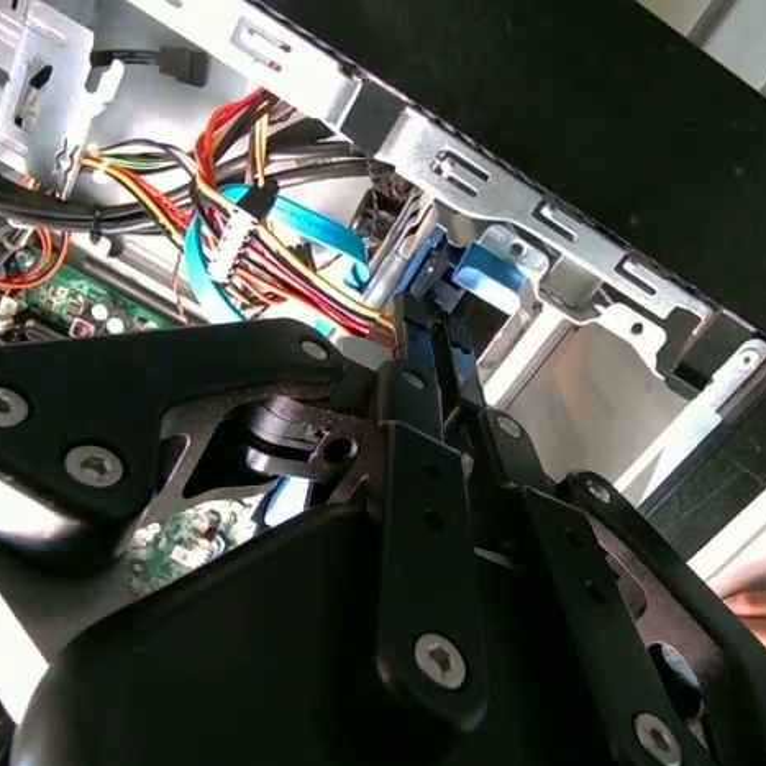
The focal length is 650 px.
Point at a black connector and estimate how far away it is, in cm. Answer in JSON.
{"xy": [182, 64], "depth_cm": 27.6}
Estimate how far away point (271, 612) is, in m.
0.07
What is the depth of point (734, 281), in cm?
13.5
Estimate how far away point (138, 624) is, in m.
0.06
